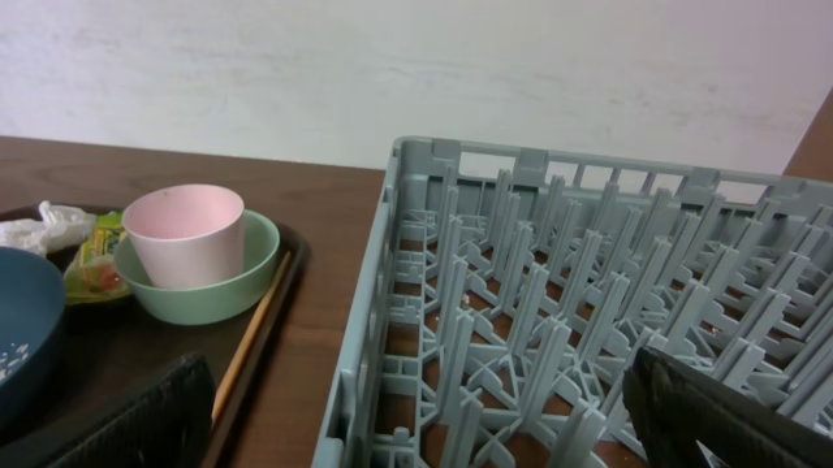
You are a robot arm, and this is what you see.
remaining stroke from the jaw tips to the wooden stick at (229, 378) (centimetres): 14
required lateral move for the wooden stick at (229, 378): left
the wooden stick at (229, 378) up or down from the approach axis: down
